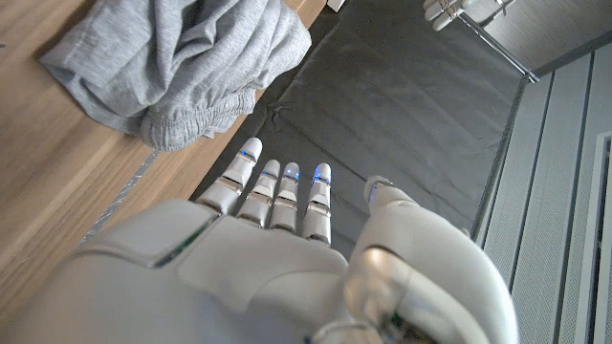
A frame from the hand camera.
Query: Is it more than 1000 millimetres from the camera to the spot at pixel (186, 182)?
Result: No
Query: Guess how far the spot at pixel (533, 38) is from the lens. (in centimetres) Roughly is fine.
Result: 136 centimetres
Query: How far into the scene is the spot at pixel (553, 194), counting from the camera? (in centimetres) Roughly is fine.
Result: 116 centimetres
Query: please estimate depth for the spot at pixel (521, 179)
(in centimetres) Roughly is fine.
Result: 116 centimetres
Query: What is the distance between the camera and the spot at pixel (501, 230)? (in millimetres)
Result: 1101 millimetres
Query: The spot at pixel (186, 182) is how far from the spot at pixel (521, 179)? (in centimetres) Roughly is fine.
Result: 161 centimetres
